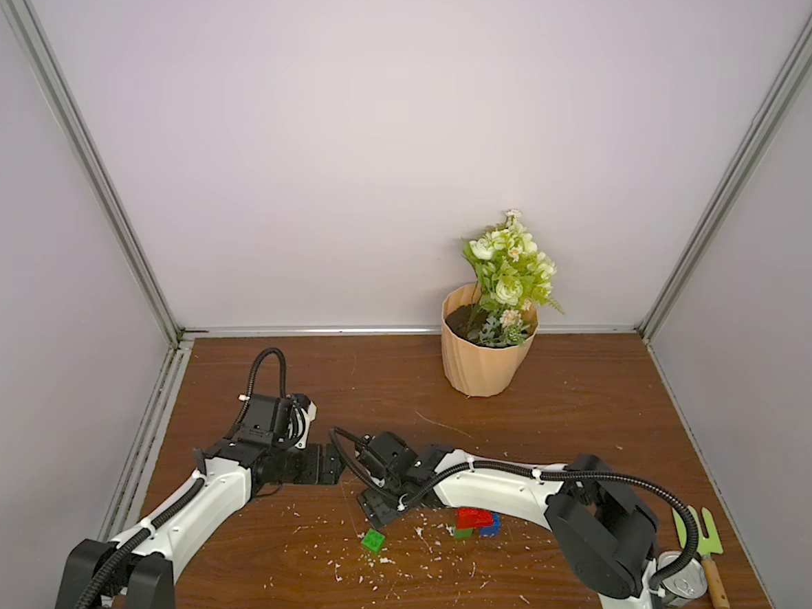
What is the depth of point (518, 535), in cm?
90.6
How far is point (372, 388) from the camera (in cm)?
113.0
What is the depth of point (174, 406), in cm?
111.0
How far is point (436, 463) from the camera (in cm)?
66.9
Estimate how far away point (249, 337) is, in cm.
123.3
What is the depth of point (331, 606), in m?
0.833
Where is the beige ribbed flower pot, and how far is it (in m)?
(474, 370), 1.003 m
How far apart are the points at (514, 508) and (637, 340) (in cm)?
87.2
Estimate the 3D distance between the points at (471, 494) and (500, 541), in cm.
33.0
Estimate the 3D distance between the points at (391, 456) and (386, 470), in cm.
2.2
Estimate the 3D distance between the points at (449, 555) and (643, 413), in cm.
54.7
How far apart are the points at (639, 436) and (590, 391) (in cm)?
13.8
